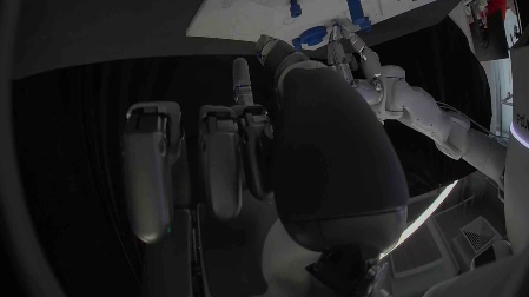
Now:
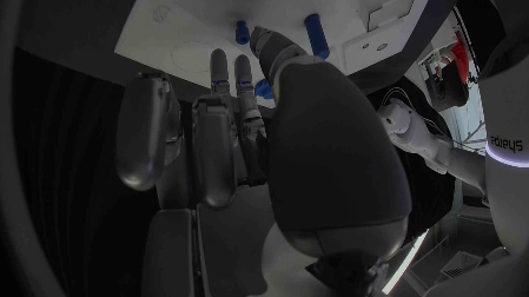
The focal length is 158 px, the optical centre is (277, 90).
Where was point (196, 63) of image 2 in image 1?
[254, 29]
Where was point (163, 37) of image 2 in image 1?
[228, 17]
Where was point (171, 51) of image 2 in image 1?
[234, 24]
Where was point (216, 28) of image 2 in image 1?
[274, 7]
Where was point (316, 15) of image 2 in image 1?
out of view
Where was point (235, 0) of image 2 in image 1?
out of view
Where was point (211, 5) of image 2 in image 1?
out of view
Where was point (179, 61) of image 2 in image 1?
[240, 30]
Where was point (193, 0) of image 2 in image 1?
out of view
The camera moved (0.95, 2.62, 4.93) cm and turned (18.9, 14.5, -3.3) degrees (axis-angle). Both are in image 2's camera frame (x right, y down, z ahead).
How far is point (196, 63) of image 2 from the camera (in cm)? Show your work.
Same point in image 1: (254, 29)
Lens distortion: too large to triangulate
Depth by eye ≈ 19.1 cm
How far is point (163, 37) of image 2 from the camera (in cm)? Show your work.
Same point in image 1: (228, 17)
Lens distortion: too large to triangulate
Depth by eye ≈ 13.6 cm
